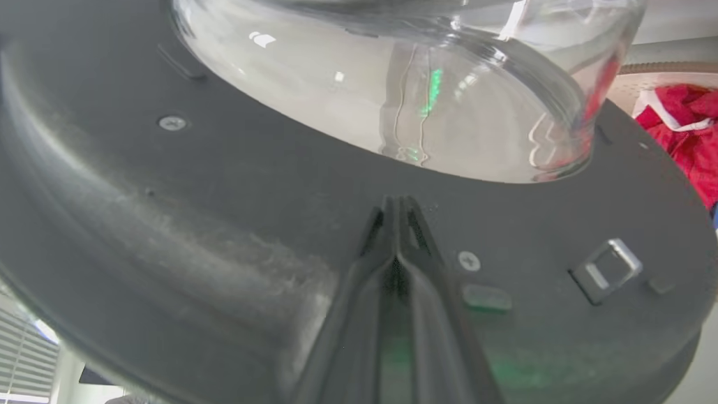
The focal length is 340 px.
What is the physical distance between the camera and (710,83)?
12.99 inches

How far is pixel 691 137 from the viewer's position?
35.9 centimetres

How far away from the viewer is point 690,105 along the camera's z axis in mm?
364

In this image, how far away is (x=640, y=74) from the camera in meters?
0.376

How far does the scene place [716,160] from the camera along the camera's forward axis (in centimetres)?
33.7

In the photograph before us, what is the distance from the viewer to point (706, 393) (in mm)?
423

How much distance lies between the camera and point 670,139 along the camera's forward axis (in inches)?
14.72

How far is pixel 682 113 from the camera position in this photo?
1.213ft
